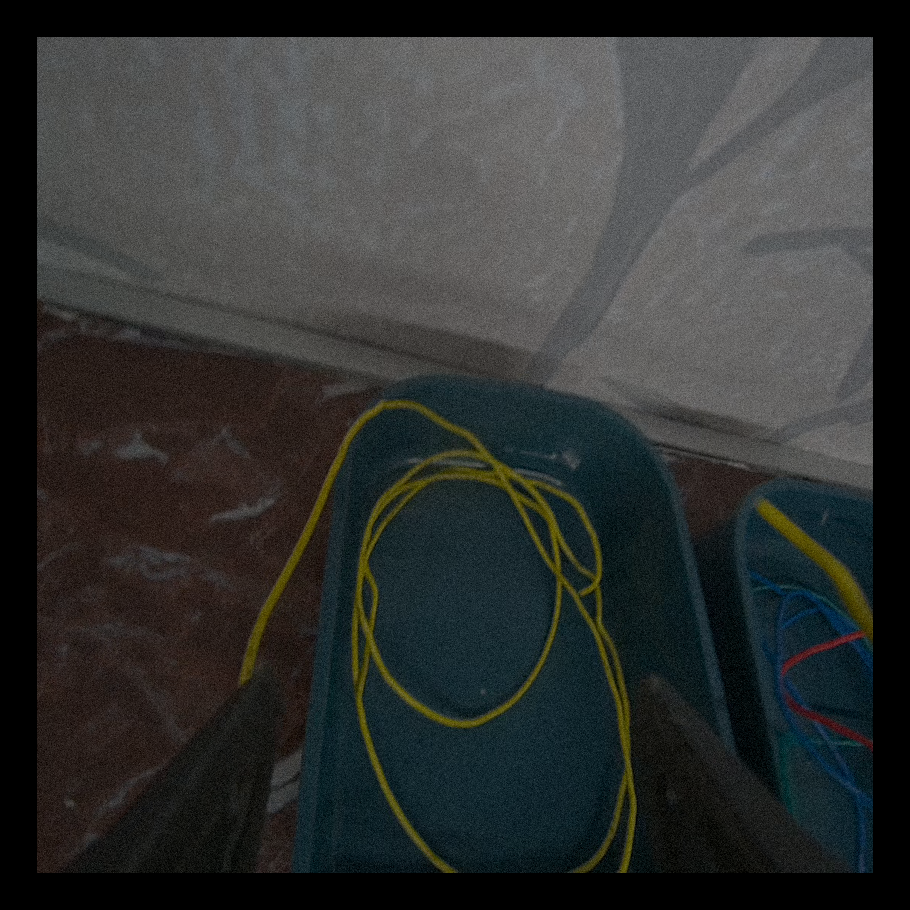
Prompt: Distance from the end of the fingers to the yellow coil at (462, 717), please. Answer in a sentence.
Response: That's about 16.4 cm.

